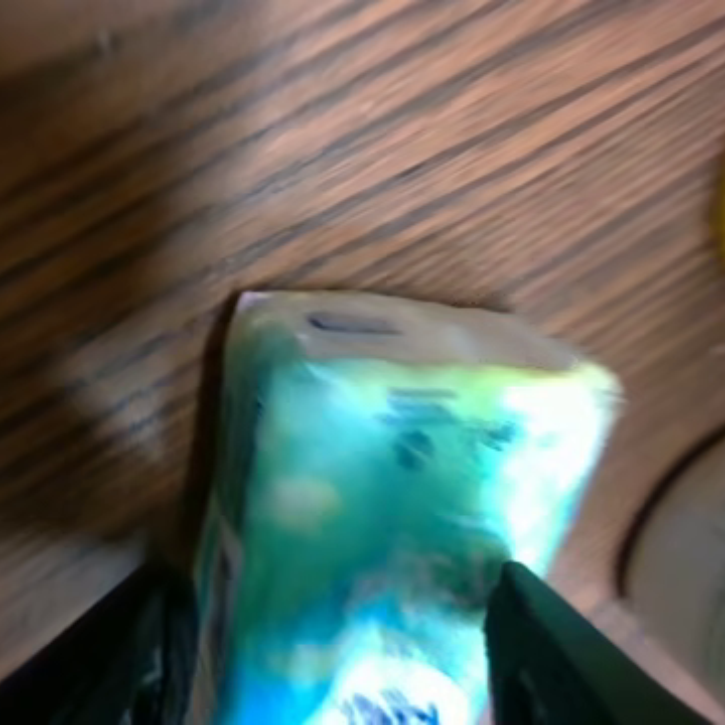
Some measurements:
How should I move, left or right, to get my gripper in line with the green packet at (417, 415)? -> right
